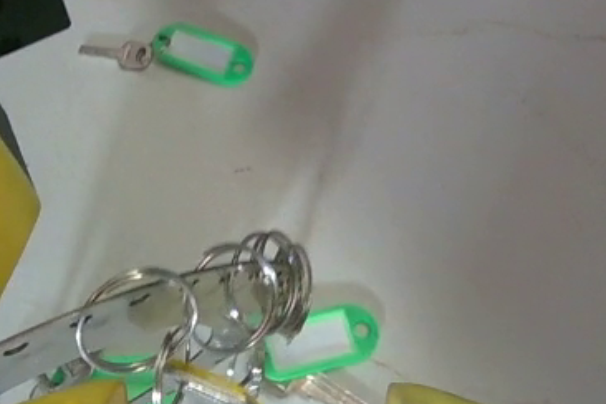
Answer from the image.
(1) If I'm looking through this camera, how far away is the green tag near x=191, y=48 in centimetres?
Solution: about 30.3 cm
